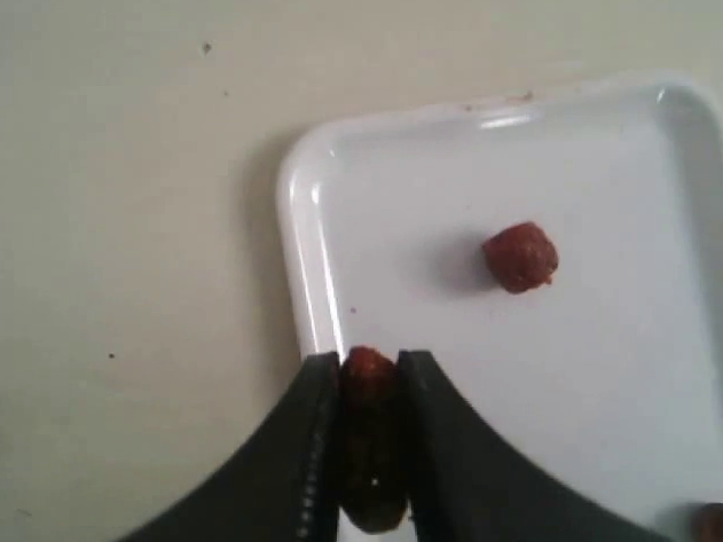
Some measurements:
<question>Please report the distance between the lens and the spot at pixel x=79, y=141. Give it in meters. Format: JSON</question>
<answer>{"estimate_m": 0.223}</answer>
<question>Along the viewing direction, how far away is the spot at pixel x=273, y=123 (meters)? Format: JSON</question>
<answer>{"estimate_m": 0.232}</answer>
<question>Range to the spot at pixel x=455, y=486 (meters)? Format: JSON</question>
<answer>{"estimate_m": 0.071}</answer>
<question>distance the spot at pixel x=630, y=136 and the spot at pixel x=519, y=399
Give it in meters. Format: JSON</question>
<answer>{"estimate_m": 0.124}</answer>
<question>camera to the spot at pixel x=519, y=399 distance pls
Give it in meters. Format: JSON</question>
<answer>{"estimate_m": 0.239}</answer>
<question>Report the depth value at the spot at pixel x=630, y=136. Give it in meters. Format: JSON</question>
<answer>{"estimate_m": 0.247}</answer>
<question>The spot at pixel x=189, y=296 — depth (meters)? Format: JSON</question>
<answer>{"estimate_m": 0.227}</answer>
